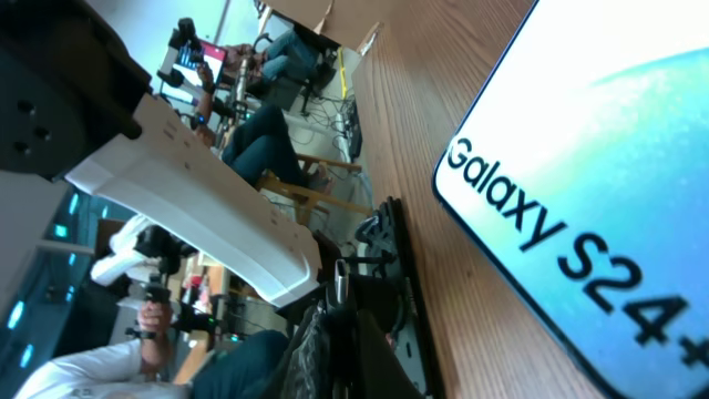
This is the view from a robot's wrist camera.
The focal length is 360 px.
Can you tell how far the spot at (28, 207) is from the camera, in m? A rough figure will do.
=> 3.6 m
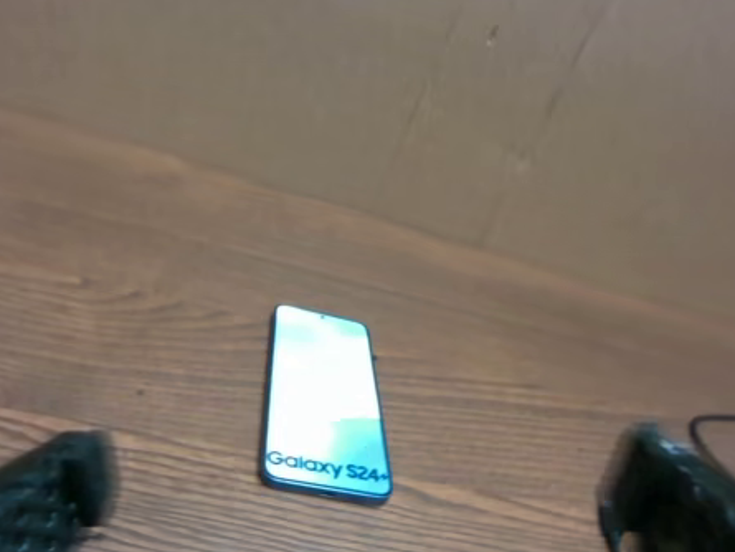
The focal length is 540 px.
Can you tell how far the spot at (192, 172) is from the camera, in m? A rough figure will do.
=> 0.6 m
